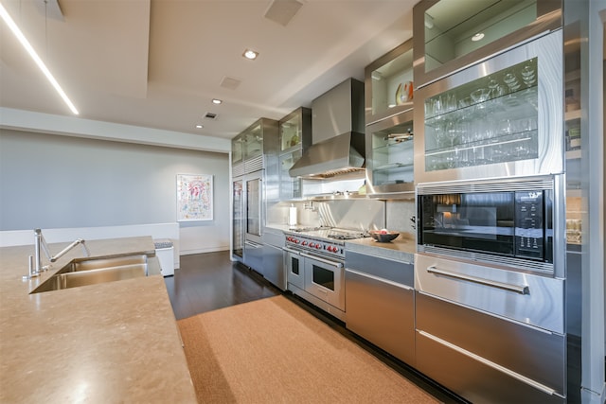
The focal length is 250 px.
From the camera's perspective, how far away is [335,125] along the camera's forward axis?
3.14 meters

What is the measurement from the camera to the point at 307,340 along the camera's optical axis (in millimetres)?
2422

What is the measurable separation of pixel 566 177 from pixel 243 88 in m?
3.29

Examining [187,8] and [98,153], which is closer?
[187,8]

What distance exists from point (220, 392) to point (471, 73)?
2.80 meters

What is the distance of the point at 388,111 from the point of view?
7.88 feet

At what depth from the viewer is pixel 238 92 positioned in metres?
3.45

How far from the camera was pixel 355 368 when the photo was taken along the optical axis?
2006 millimetres

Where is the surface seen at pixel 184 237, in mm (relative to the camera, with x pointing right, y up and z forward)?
(-3051, -924, 6391)

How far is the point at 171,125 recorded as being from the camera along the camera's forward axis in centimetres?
491

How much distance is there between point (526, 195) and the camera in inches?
55.6

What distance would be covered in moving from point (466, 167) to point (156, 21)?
2.69 metres

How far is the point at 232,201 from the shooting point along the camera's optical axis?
580 centimetres

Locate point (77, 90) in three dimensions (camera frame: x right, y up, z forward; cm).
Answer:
(-299, 148, 329)

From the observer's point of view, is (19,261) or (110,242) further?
(110,242)

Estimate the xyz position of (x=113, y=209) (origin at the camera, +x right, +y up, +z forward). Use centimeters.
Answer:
(-421, -17, 552)

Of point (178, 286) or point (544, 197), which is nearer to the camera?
point (544, 197)

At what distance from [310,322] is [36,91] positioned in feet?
15.3

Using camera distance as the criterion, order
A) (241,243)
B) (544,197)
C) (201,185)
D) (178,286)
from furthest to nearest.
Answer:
(201,185)
(241,243)
(178,286)
(544,197)

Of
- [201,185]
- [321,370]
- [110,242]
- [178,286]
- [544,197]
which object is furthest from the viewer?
[201,185]

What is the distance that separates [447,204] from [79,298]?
221 centimetres

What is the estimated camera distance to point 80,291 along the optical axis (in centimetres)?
124

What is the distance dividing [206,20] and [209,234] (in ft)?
18.0
